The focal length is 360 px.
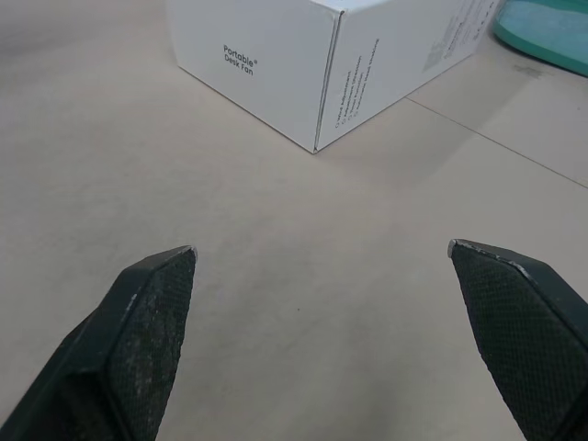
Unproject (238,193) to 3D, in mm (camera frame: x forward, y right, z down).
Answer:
(196, -30, -15)

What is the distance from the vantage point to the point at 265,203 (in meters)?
0.192

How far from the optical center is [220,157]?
215 millimetres

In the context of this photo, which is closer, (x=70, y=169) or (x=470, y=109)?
(x=70, y=169)

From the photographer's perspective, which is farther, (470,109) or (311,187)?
(470,109)

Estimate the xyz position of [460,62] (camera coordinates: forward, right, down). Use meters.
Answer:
(0.333, 0.155, -0.147)

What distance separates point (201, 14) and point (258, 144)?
92 millimetres

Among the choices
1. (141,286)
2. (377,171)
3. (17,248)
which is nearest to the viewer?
(141,286)

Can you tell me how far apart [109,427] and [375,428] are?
0.082m

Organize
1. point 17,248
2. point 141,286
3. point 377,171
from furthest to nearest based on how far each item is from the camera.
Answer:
1. point 377,171
2. point 17,248
3. point 141,286

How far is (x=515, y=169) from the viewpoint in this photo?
234mm

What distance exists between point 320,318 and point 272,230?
53mm

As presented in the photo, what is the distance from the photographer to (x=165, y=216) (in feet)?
0.593

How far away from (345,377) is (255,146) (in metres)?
0.147

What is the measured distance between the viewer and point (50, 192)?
7.31 inches

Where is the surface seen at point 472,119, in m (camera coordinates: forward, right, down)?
(0.268, 0.134, -0.076)

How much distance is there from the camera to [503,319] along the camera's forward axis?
2.95 inches

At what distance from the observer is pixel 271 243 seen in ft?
0.572

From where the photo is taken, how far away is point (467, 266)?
0.301ft

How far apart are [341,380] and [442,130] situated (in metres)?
0.199

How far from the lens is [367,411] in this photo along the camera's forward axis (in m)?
0.115

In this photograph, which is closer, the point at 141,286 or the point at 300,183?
the point at 141,286

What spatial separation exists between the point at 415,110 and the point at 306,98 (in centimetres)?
11.0
